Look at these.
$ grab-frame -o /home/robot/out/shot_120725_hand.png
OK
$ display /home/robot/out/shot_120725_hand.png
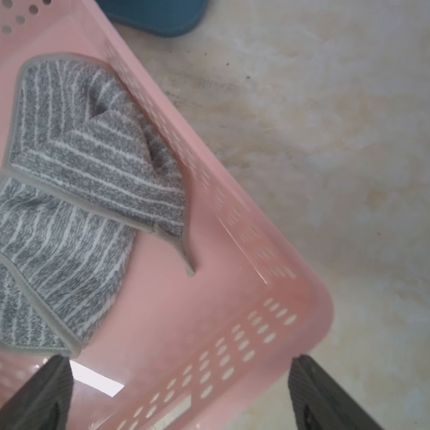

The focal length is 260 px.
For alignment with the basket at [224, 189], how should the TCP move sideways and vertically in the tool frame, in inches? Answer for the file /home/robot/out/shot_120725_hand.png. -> right by 0.7, up by 1.2
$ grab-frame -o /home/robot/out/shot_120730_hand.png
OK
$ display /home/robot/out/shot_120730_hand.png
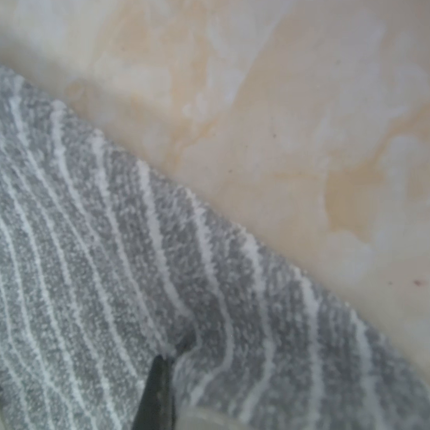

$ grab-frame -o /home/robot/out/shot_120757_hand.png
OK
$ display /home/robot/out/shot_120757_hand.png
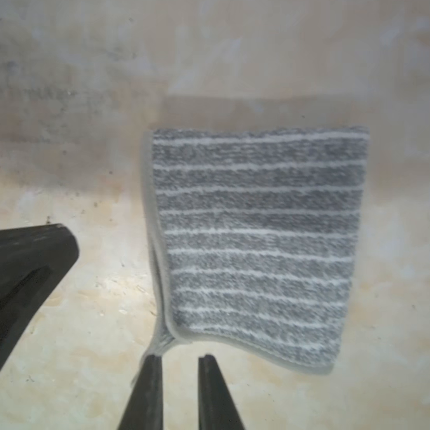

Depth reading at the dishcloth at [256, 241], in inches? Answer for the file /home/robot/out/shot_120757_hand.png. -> 6.1
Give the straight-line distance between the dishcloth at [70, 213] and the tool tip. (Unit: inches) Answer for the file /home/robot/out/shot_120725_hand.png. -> 6.1
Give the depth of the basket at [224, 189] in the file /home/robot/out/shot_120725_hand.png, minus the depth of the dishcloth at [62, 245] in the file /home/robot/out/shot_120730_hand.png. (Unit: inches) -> 1.8
